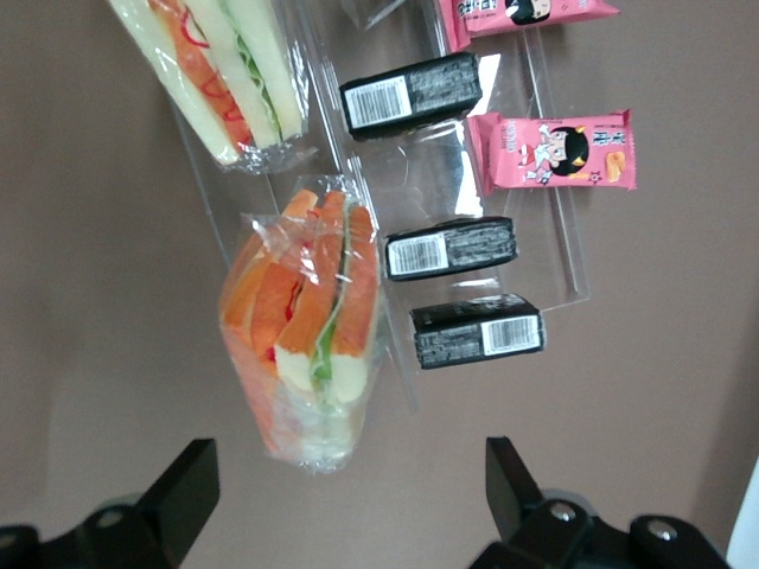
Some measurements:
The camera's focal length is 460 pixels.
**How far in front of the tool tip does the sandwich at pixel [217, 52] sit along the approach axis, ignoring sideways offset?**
Approximately 48 millimetres.

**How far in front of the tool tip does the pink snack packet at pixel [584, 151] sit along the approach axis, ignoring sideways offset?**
Approximately 181 millimetres.

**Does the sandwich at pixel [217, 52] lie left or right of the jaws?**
From what I can see, left.

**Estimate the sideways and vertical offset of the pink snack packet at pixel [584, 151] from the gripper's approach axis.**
Move the gripper 148 millimetres to the right and 125 millimetres up.

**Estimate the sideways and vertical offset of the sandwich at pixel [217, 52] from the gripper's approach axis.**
The alignment correction needed for the sandwich at pixel [217, 52] in gripper coordinates is 58 millimetres to the left and 143 millimetres up.

